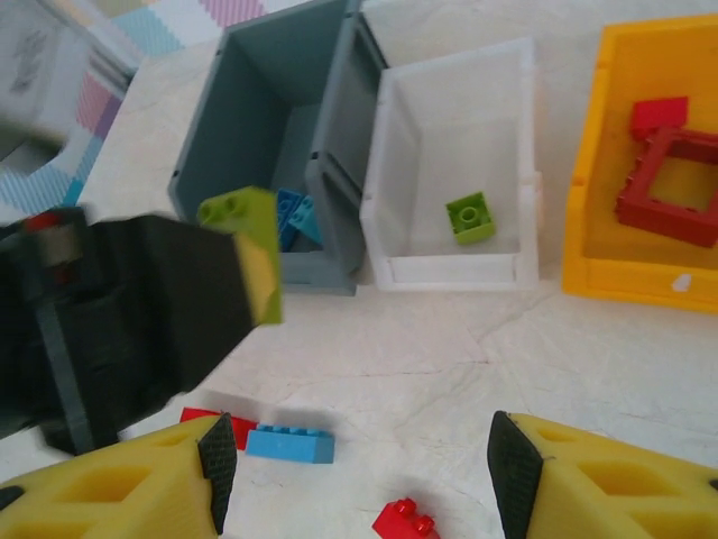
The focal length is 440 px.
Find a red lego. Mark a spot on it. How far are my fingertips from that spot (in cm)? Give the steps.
Where the fingertips would meet: pixel (360, 437), depth ~ 9.3 cm
Red lego: pixel (397, 513), depth ~ 28.6 cm
Ahead = object depth - fingertip depth = 28.6 - 9.3 = 19.3 cm
Right of the fingertips ~ 2.7 cm
Down from the fingertips ~ 12.4 cm
Total distance = sqrt(ahead**2 + right**2 + down**2) = sqrt(19.3**2 + 2.7**2 + 12.4**2) = 23.1 cm
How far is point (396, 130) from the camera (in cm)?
36.8
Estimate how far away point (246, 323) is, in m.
0.16
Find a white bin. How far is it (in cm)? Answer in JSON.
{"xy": [454, 115], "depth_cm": 39.5}
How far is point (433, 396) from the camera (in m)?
0.33
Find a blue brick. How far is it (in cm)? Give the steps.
Position in the image: (310, 446)
Edge pixels: (248, 440), (334, 448)
Apparent size = sqrt((334 - 248)**2 + (448 - 440)**2) = 86 px
Physical size ~ 6.9 cm
Distance from the camera = focal length * physical size / apparent size = 440 * 6.9 / 86 = 35.3 cm
